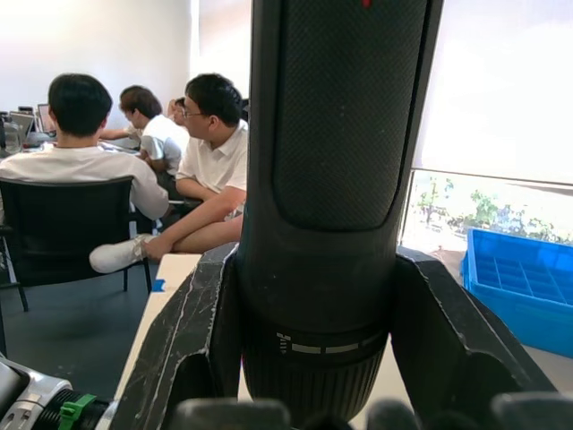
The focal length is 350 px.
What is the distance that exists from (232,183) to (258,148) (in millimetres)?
1229

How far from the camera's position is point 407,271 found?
0.256 feet

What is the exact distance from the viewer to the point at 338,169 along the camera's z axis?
6.1 centimetres

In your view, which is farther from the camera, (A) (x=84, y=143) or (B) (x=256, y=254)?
(A) (x=84, y=143)

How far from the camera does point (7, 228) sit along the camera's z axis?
1.094 meters

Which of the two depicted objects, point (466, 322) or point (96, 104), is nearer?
point (466, 322)

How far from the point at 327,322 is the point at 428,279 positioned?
0.90 inches

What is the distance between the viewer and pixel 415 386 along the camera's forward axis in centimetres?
7.3

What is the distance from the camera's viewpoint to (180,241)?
4.050 ft

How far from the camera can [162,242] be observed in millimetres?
1220

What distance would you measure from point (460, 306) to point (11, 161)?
1.345m

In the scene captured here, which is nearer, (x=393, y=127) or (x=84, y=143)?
(x=393, y=127)

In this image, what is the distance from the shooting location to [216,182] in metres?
1.389

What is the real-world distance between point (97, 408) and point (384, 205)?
1.000ft

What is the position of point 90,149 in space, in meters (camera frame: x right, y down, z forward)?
(-0.652, -0.214, 1.147)

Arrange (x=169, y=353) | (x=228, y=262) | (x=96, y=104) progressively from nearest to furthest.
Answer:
1. (x=169, y=353)
2. (x=228, y=262)
3. (x=96, y=104)

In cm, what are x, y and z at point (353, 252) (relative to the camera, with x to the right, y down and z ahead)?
(1.3, 0.7, 6.8)

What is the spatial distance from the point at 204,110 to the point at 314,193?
128.2cm

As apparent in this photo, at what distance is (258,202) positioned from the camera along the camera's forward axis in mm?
67

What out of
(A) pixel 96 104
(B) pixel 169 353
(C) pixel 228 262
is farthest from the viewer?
(A) pixel 96 104

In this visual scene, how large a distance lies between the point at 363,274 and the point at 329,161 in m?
0.025

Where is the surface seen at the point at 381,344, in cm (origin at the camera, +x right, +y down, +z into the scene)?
(2.3, 3.2, 8.5)

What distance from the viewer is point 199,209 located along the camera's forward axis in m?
1.230
